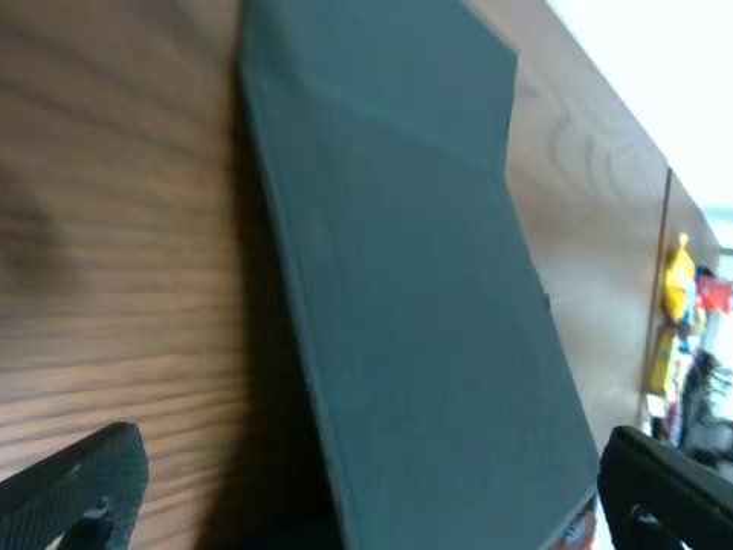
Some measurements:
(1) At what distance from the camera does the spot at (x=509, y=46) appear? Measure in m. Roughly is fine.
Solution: 0.30 m
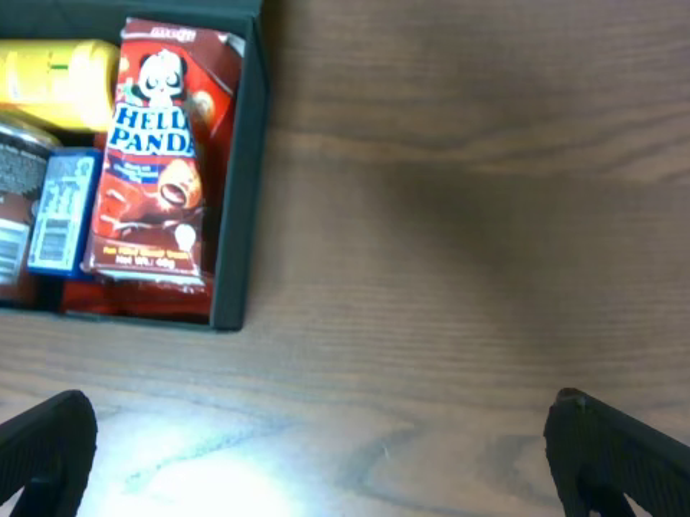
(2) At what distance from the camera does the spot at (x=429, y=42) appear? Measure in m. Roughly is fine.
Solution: 0.35 m
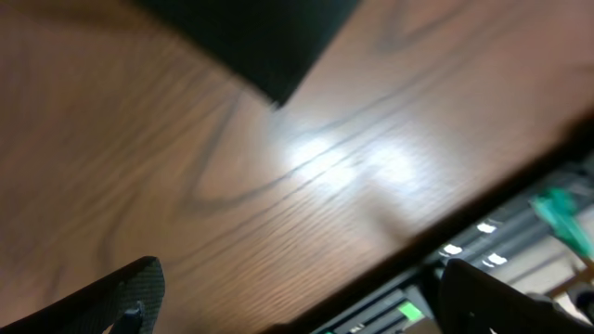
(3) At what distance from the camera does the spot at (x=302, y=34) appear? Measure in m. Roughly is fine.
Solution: 0.19 m
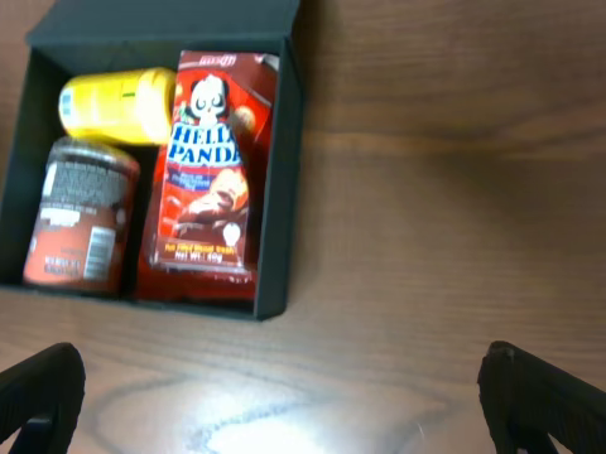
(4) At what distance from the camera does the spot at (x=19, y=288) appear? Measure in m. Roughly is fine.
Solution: 0.26 m
